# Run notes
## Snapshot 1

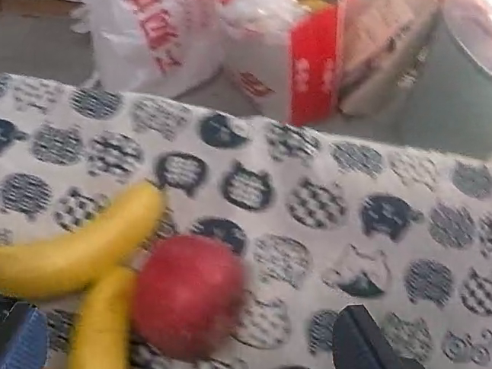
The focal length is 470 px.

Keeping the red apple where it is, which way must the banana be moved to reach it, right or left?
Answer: Right.
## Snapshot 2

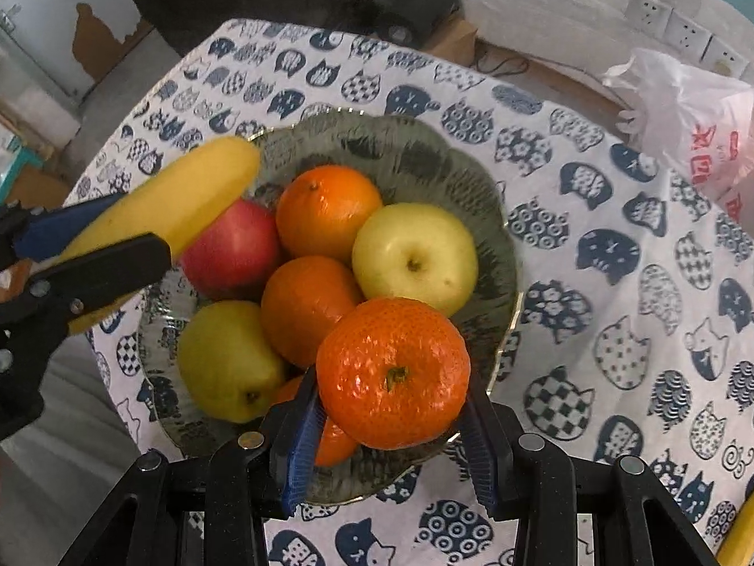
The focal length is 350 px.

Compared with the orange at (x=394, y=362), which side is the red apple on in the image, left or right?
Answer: Left.
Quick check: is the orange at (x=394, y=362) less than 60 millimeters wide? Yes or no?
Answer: Yes.
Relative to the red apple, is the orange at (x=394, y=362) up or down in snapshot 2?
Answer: Down.
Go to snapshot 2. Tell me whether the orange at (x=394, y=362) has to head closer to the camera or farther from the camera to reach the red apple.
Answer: Farther.
